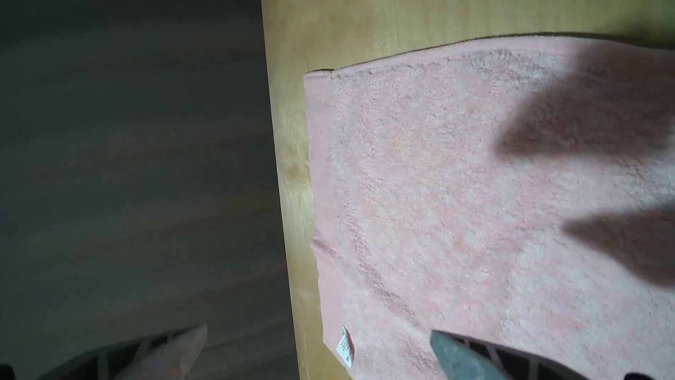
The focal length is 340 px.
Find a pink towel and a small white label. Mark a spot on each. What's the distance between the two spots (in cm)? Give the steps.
Pink towel: at (558, 198), depth ≈ 14.1 cm
Small white label: at (345, 348), depth ≈ 38.1 cm
Gap across the image ≈ 16.2 cm
Depth gap = 38.1 − 14.1 = 24.0 cm
Straight-line distance = √(gap across the image² + depth gap²) = √(16.2² + 24.0²) = 29.0 cm
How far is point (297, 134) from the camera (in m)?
0.38
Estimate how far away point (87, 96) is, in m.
0.74
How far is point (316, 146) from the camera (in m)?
0.35
